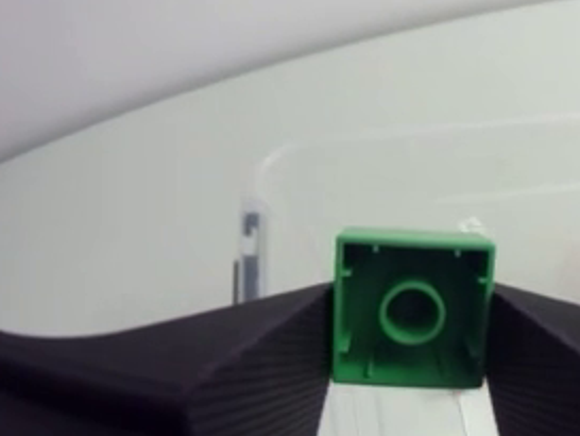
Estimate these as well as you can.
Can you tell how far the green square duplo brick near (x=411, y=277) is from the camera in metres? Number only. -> 0.098
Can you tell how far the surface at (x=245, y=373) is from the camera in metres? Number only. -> 0.058
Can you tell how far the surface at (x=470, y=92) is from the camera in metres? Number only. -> 0.448
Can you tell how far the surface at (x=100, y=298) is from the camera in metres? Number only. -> 0.382
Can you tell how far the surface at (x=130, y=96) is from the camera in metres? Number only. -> 0.513
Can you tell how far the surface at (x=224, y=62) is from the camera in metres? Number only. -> 0.515
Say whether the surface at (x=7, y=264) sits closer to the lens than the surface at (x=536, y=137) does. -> no
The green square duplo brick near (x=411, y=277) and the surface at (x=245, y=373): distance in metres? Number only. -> 0.050
